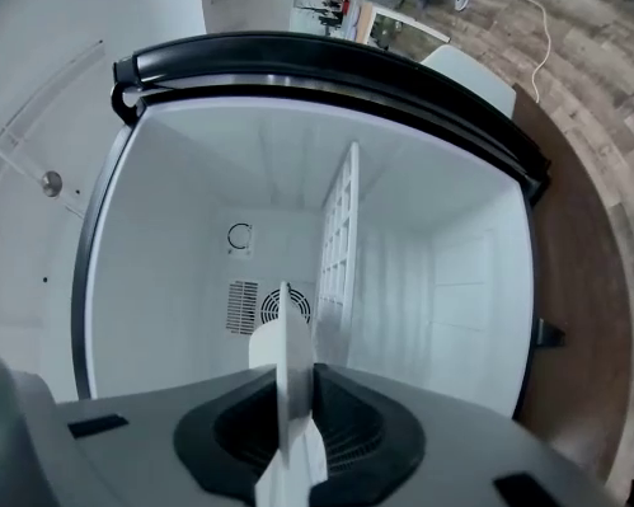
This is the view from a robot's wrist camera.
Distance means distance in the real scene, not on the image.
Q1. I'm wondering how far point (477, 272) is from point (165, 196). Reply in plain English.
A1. Measured in 3D, the distance from point (165, 196) to point (477, 272) is 396 mm.

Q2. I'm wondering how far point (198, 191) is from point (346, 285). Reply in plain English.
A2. Measured in 3D, the distance from point (346, 285) to point (198, 191) is 226 mm.

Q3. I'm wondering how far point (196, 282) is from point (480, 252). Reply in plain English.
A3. Measured in 3D, the distance from point (480, 252) to point (196, 282) is 406 mm.

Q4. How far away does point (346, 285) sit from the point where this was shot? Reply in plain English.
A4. Point (346, 285) lies at roughly 143 mm from the camera.

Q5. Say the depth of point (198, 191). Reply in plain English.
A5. Measured from the camera, point (198, 191) is 228 mm away.

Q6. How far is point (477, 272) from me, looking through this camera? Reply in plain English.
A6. The distance between the lens and point (477, 272) is 226 mm.

